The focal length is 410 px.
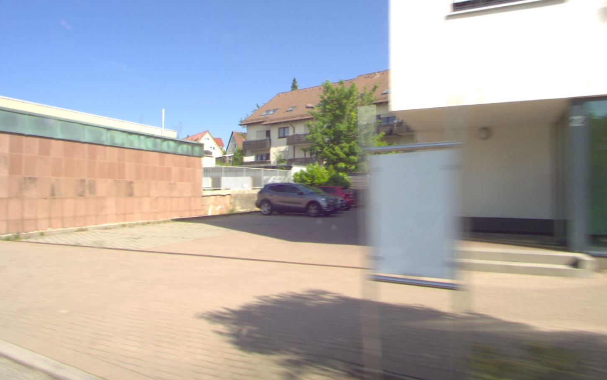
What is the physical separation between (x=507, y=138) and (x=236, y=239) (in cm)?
721

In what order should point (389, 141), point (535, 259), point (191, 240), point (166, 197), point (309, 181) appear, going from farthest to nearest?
point (389, 141), point (309, 181), point (166, 197), point (191, 240), point (535, 259)

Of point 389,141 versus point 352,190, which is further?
point 389,141

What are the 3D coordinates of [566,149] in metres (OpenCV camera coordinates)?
(5.24, -0.77, 8.16)

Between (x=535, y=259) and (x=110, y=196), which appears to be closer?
(x=535, y=259)

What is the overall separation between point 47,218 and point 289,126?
37.0 m

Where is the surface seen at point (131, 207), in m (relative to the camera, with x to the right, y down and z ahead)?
(-6.53, 0.65, 15.76)

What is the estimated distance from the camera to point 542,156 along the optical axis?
934cm

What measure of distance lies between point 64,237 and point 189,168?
7564 mm

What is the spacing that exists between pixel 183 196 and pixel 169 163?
165 cm

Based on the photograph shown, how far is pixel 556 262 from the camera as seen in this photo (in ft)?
21.4

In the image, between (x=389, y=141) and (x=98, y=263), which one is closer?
(x=98, y=263)

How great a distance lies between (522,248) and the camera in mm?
7256

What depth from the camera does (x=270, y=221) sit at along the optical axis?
56.3ft

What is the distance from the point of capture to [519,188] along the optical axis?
954cm

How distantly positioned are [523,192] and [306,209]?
11.5 meters

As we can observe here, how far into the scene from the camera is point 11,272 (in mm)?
6987

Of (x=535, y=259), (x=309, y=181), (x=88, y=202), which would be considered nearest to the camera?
(x=535, y=259)

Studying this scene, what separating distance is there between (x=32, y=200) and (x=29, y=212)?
0.37m

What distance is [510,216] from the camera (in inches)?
378

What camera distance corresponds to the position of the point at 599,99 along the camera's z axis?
665 cm

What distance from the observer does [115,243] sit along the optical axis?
10.4 metres

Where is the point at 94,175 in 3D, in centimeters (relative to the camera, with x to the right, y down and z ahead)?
(-720, -49, 1426)
